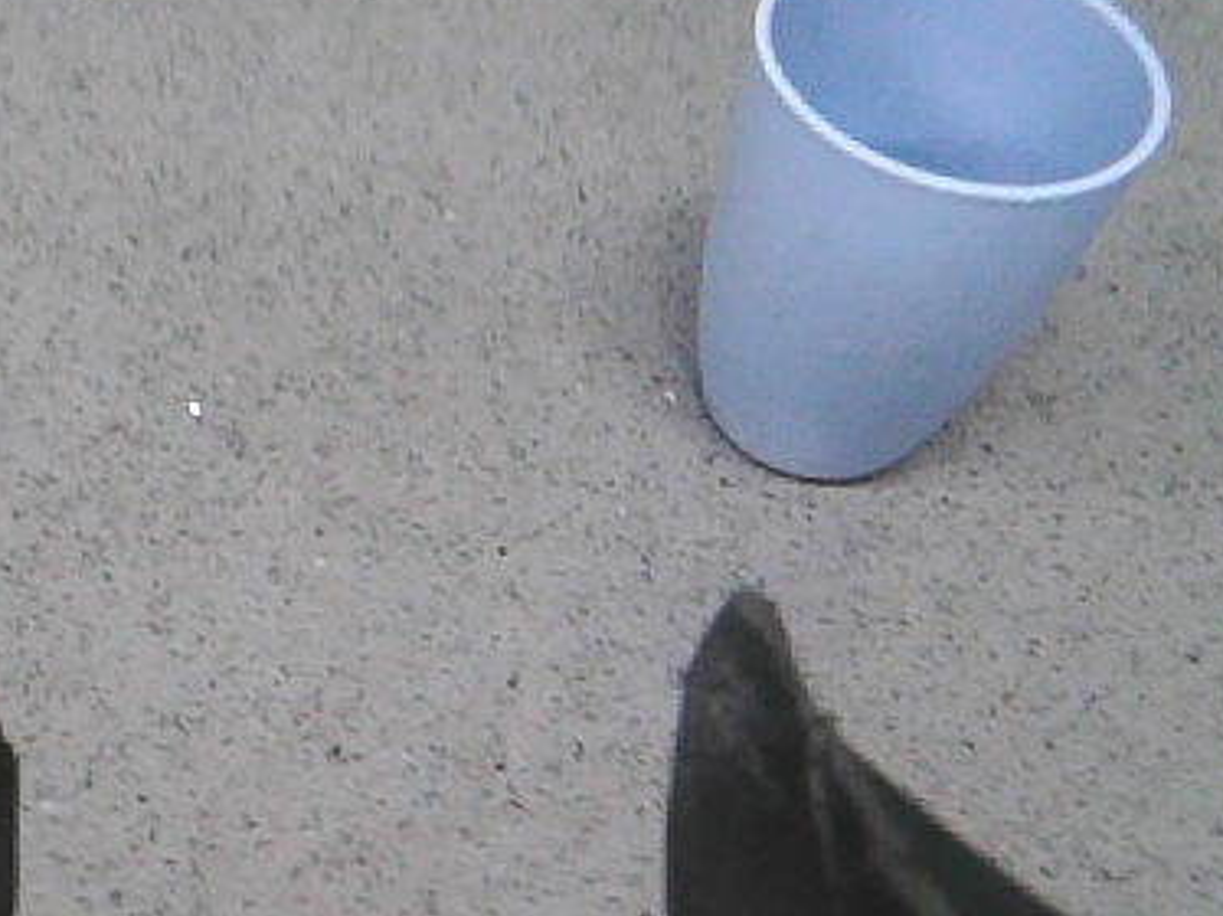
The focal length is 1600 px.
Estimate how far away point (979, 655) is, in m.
0.347
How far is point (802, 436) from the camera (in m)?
0.357
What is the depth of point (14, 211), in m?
0.416
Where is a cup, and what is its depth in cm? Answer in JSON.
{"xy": [953, 106], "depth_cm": 35.1}
